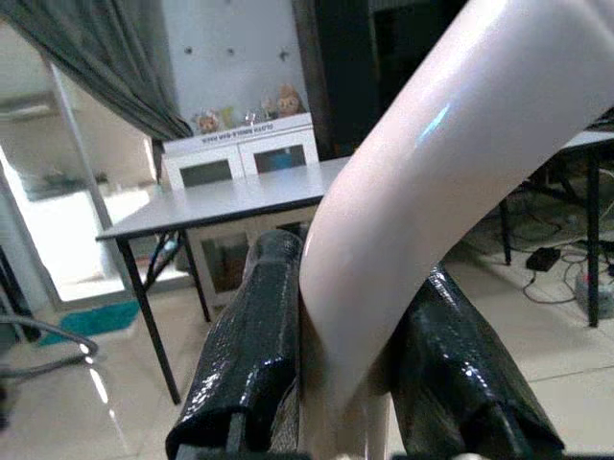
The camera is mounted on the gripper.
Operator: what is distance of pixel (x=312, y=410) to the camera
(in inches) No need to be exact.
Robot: About 3 inches.
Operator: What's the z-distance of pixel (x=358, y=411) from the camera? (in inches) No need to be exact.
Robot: Maybe 3 inches.
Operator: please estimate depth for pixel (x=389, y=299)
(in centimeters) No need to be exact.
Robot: It's about 6 centimeters away.
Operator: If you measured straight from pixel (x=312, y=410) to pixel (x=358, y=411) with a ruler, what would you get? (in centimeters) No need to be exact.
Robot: Straight line: 1 centimeter.
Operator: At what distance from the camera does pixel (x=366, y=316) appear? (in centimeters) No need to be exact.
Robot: Maybe 6 centimeters.
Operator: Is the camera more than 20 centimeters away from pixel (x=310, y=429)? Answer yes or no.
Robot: no
